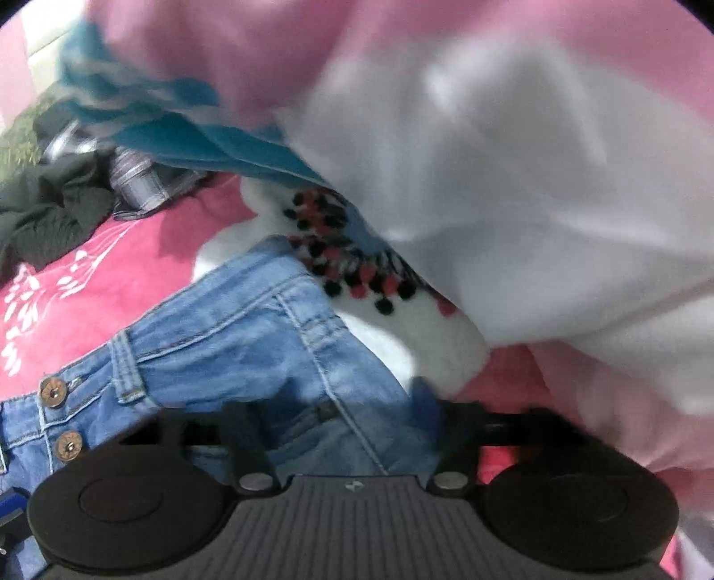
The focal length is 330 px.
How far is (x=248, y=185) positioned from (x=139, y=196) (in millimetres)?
101

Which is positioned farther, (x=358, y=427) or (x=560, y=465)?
(x=358, y=427)

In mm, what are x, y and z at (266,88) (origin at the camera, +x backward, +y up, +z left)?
(-80, 63, 26)

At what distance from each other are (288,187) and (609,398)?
210mm

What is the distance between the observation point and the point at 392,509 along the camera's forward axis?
51 mm

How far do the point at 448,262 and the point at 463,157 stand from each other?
0.03 metres

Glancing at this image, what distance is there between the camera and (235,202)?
212 millimetres

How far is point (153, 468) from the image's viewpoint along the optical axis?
0.05 m

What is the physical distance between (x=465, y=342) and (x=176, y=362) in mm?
132

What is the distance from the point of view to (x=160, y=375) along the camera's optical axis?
12.6cm

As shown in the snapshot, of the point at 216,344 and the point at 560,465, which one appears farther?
the point at 216,344

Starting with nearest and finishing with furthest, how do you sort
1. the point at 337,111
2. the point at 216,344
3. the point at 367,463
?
the point at 337,111, the point at 367,463, the point at 216,344

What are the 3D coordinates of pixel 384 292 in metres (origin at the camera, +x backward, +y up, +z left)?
(-0.166, 0.006, -0.015)

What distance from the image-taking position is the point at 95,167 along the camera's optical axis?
210 mm

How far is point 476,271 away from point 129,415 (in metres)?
0.14

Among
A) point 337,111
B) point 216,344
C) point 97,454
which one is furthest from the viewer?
point 216,344

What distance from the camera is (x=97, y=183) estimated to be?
220 millimetres

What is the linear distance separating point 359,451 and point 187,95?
139 mm

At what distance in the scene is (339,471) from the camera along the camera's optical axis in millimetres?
107

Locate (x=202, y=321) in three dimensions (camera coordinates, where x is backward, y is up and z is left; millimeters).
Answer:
(-137, -7, 68)

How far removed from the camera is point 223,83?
81 mm

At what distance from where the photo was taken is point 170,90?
8.3cm

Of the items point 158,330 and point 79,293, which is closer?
point 158,330
